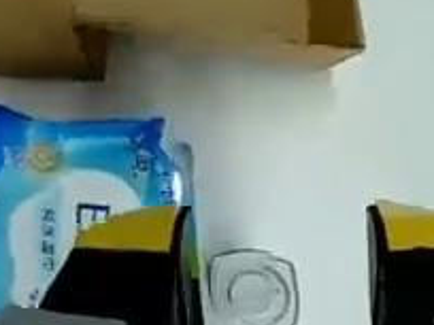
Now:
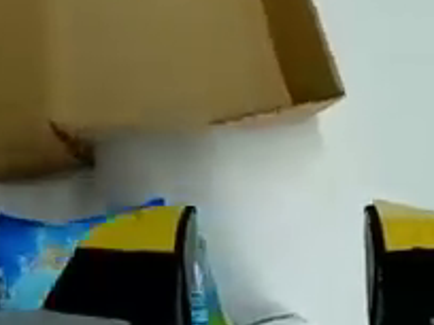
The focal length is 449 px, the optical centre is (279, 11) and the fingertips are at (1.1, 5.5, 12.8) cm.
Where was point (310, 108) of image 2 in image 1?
[327, 54]
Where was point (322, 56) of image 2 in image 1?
[349, 7]
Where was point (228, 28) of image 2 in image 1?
out of view
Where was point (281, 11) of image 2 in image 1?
out of view
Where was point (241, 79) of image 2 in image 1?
[267, 8]
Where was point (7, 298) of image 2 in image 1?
out of view
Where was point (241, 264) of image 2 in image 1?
[229, 198]
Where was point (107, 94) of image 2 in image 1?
out of view
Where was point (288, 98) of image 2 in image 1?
[307, 37]
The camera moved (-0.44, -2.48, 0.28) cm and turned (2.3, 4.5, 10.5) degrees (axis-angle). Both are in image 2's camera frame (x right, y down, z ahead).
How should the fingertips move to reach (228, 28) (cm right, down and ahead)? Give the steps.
Match in image 1: out of view, so can't triangulate
Depth by eye ≈ 28.2 cm
Right of the camera = (x - centre x) · depth / focal length = (228 - 279) · 28.2 / 449 = -3.2 cm
Down from the camera = (y - centre y) · depth / focal length = (28 - 11) · 28.2 / 449 = 1.1 cm
From the fingertips = (right, down, depth) - fingertips = (-3.2, 1.1, 28.2) - (1.1, 5.5, 12.8) = (-4.3, -4.4, 15.4) cm
If I closed now, would that point be between the fingertips? no
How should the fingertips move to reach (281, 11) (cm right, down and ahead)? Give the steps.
Match in image 1: out of view, so can't triangulate
Depth by eye ≈ 30.0 cm
Right of the camera = (x - centre x) · depth / focal length = (281 - 279) · 30.0 / 449 = 0.1 cm
Down from the camera = (y - centre y) · depth / focal length = (11 - 11) · 30.0 / 449 = 0.0 cm
From the fingertips = (right, down, depth) - fingertips = (0.1, 0.0, 30.0) - (1.1, 5.5, 12.8) = (-1.0, -5.5, 17.2) cm
If I closed now, would that point be between the fingertips? no
